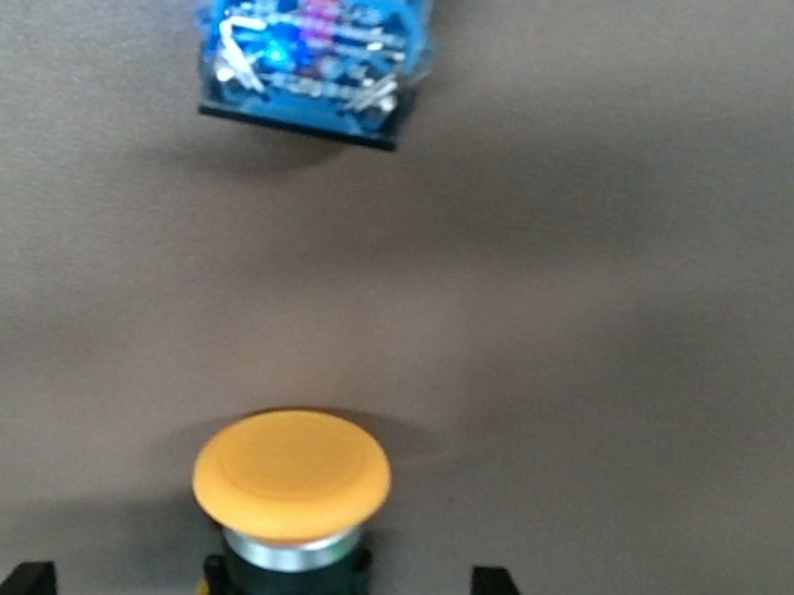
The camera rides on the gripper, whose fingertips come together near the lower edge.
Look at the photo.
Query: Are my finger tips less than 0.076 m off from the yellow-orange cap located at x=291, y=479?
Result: yes
